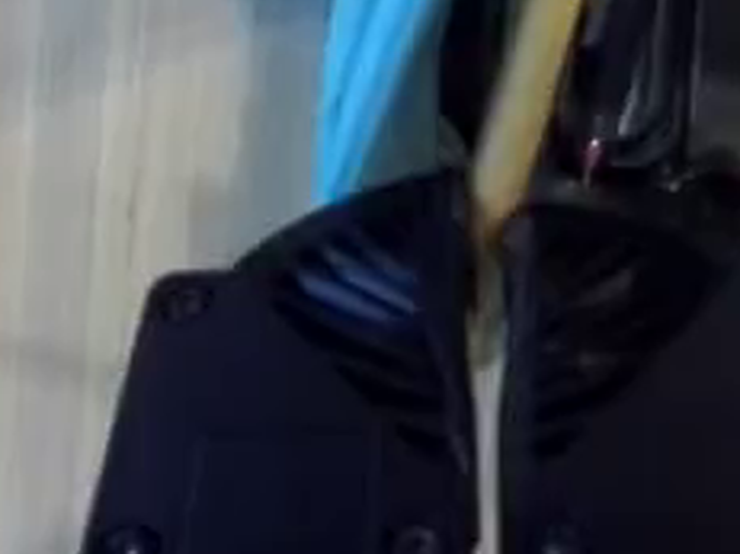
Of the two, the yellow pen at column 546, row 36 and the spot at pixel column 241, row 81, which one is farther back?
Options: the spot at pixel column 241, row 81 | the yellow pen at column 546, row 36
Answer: the spot at pixel column 241, row 81
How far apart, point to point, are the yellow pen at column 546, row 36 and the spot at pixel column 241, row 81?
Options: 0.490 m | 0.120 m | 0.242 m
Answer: 0.120 m
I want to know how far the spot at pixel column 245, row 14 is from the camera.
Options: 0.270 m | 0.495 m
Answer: 0.270 m
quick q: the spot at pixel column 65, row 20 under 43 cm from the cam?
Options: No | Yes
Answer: Yes
